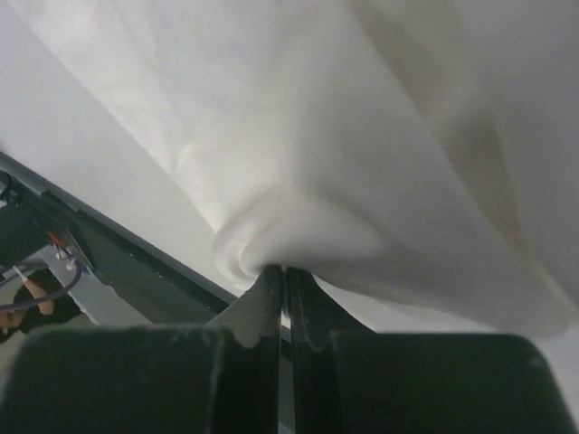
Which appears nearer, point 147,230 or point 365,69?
point 365,69

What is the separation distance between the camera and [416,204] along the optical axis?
0.318ft

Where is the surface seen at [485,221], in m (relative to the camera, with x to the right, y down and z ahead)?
(0.048, 0.000, 0.087)

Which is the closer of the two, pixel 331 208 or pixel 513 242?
pixel 513 242

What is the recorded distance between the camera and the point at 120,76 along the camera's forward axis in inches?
5.79

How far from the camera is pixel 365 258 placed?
119mm

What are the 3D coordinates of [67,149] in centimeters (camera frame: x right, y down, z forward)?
(-15.4, -5.0, 24.1)

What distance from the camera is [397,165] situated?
94mm

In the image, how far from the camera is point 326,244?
0.12m

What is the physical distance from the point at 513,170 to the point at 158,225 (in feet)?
0.65

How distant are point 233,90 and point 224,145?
2.5cm

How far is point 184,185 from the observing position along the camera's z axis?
6.56 inches

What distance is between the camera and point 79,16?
137mm

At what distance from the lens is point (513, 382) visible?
0.03m

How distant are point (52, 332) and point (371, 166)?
0.08m

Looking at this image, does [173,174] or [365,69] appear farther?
[173,174]

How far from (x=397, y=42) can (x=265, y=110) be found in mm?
49
